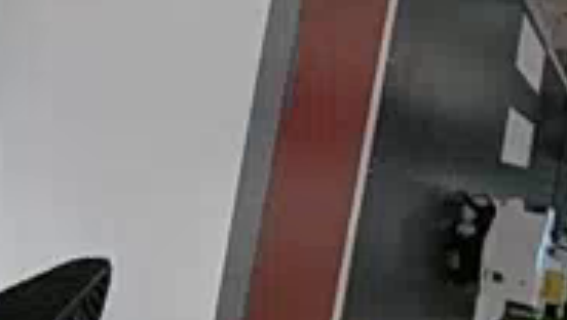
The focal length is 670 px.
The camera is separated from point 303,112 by 2.49 meters.
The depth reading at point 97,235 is 0.47 meters.
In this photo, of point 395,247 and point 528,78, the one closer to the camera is point 395,247.
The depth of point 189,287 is 0.57 meters.
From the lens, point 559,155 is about 10.35 meters away.
